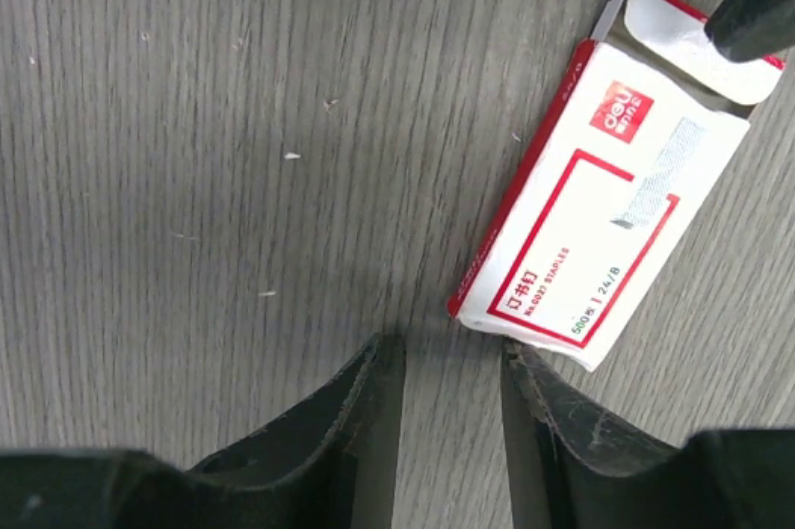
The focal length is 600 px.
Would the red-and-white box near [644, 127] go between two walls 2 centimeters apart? No.
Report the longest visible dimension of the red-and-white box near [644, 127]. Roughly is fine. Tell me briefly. Around 8 centimeters long.
